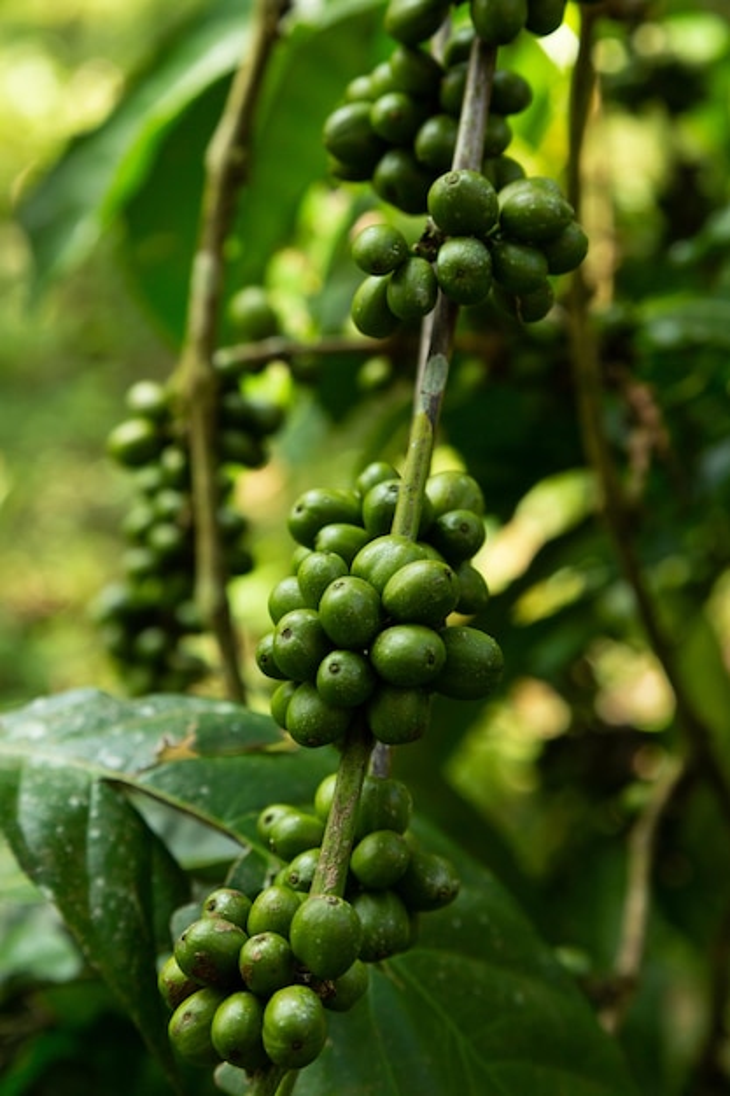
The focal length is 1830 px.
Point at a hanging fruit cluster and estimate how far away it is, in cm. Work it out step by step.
Location: (170, 531)
Edges: (135, 692), (251, 307)
Apparent size = sqrt((251 - 135)^2 + (692 - 307)^2) = 402 px
True size: about 10.7 cm
Depth = focal length * true size / apparent size = 1830 * 10.7 / 402 = 48.7 cm
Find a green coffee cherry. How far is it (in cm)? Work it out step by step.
Location: (326, 935)
Edges: (321, 895), (329, 977)
Apparent size = sqrt((329 - 321)^2 + (977 - 895)^2) = 82 px
True size: about 1.4 cm
Depth = focal length * true size / apparent size = 1830 * 1.4 / 82 = 31.2 cm
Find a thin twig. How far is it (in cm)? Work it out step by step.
Location: (639, 899)
Edges: (611, 1032), (674, 762)
Apparent size = sqrt((674 - 611)^2 + (1032 - 762)^2) = 277 px
True size: about 7.6 cm
Depth = focal length * true size / apparent size = 1830 * 7.6 / 277 = 50.2 cm
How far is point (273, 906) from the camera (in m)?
0.313
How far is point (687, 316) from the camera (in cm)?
49.0
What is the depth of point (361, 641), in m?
0.316
